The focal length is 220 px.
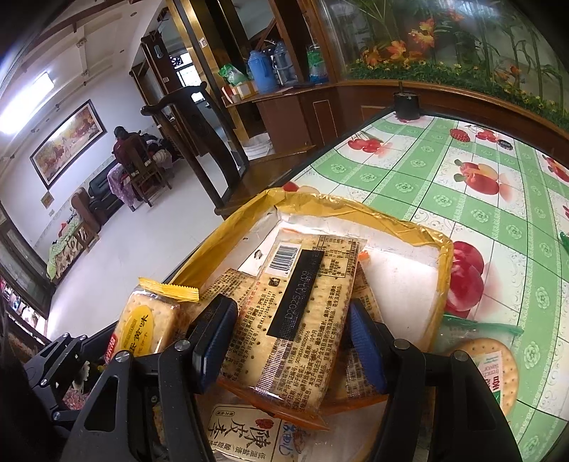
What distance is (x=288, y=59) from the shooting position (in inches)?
41.54

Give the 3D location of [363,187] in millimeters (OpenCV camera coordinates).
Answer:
(91, -70, 254)

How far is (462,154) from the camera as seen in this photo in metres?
0.246

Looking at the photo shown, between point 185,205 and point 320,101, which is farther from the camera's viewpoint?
point 185,205

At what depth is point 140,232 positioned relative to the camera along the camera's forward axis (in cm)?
216.0

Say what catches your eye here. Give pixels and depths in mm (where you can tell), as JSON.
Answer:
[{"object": "plum-candy packet", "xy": [256, 437]}, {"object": "tray", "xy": [391, 220], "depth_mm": 161}, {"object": "round cracker pack", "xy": [490, 370]}, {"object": "yellow biscuit packet", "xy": [149, 326], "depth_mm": 122}]

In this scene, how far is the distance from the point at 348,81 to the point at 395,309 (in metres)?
1.315

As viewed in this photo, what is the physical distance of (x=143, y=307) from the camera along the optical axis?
0.134 metres

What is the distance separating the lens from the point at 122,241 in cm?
223.5

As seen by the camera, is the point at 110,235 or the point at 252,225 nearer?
the point at 252,225

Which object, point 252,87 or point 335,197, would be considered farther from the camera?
point 252,87

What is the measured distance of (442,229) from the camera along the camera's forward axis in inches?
7.03

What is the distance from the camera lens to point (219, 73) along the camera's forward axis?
1.325 metres

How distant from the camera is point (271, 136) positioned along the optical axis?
1.508m

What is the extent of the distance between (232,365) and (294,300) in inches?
1.90

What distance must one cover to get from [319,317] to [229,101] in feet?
6.408

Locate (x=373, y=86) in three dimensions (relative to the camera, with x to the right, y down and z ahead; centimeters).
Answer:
(44.5, -85.2, 88.5)

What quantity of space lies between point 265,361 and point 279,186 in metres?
0.233
